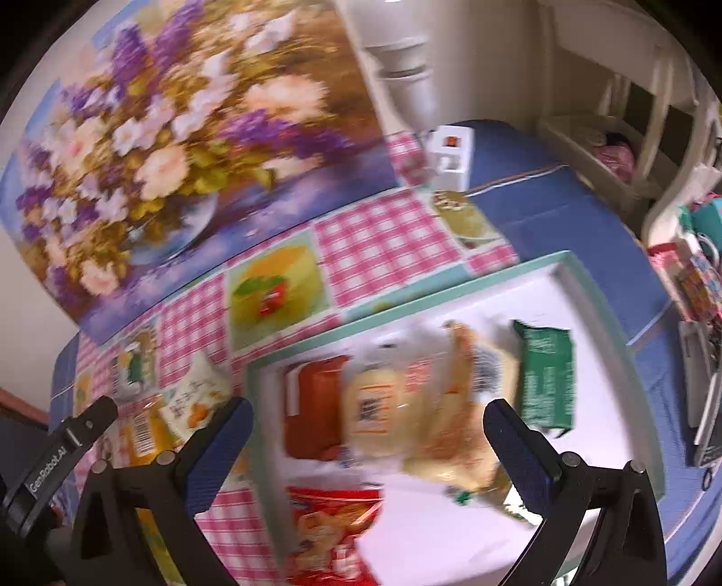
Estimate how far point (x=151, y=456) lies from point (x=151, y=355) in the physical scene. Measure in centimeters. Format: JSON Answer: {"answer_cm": 15.5}
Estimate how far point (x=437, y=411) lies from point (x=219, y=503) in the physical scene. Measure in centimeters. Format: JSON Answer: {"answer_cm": 21.9}
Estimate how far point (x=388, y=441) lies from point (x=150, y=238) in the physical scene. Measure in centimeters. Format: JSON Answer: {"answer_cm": 35.4}
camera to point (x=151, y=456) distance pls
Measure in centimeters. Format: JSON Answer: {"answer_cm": 18.4}
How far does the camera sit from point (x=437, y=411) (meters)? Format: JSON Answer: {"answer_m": 0.148}
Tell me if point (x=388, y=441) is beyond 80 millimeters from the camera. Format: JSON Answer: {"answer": true}
